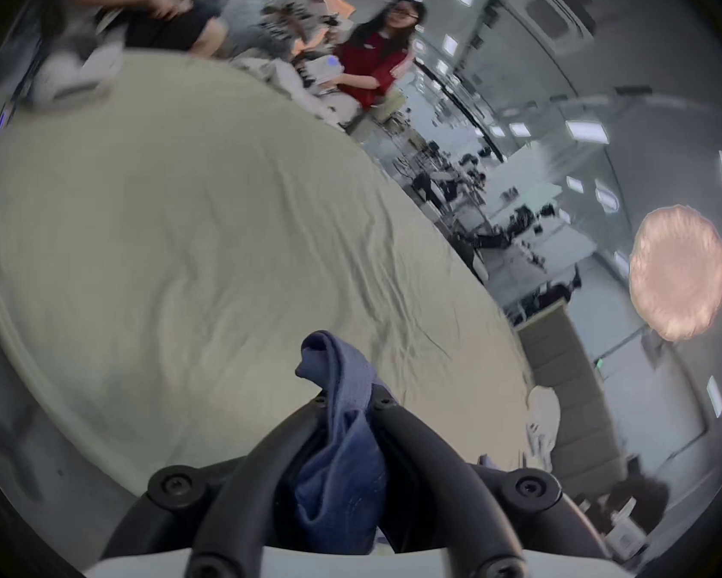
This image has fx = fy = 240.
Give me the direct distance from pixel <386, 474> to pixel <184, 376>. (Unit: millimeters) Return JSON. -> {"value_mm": 169}
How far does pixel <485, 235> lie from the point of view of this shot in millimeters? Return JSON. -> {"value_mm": 2746}
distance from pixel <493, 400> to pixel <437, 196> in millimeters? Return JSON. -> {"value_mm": 3837}
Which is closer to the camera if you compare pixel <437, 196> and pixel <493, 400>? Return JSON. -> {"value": "pixel <493, 400>"}
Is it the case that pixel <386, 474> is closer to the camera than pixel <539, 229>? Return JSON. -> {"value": true}
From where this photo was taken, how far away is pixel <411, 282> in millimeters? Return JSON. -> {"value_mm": 522}
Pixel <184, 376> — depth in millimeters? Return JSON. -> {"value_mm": 151}
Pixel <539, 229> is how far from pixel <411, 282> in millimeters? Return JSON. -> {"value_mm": 2672}
